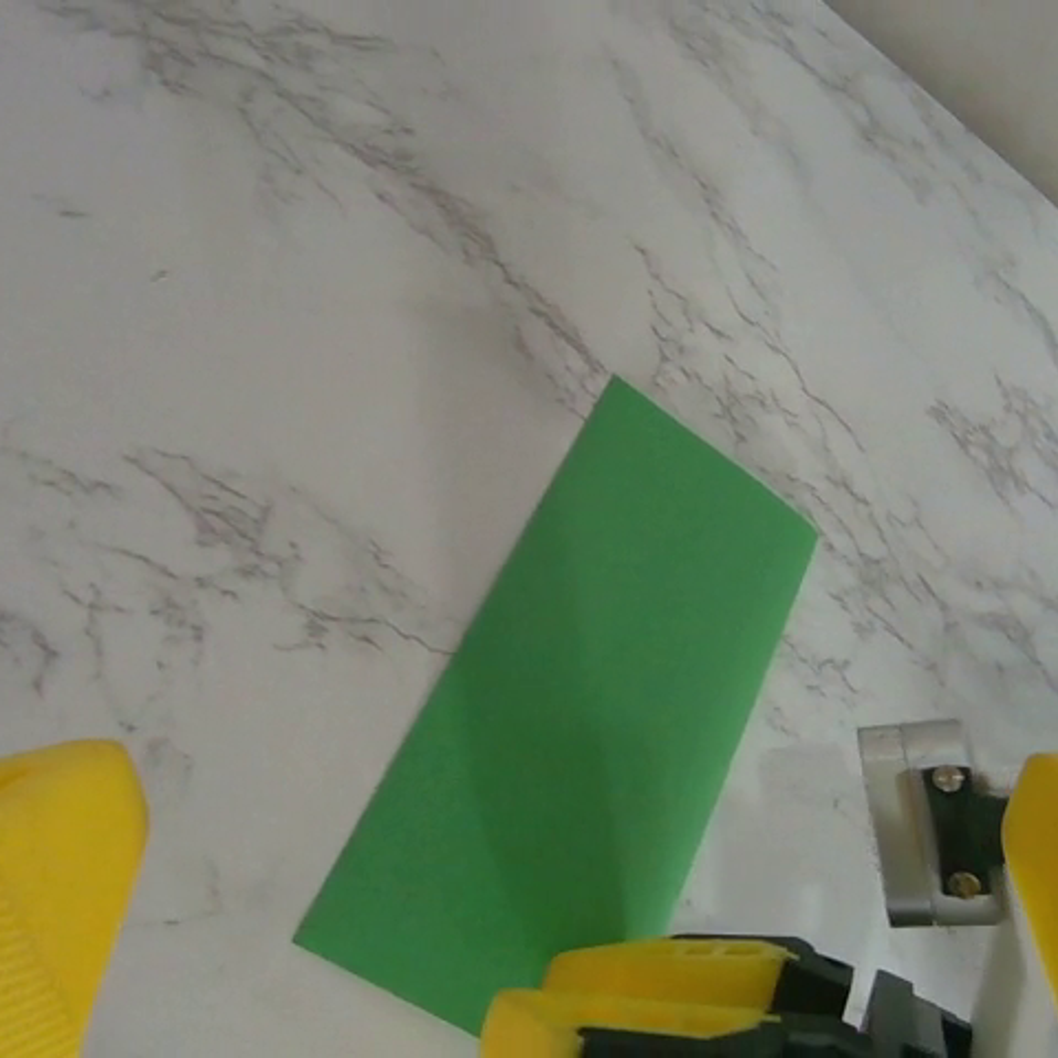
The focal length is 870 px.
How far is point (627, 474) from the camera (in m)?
0.290
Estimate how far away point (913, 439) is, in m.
0.364
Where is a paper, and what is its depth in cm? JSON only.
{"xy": [532, 825], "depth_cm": 24.9}
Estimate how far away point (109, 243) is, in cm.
22.6
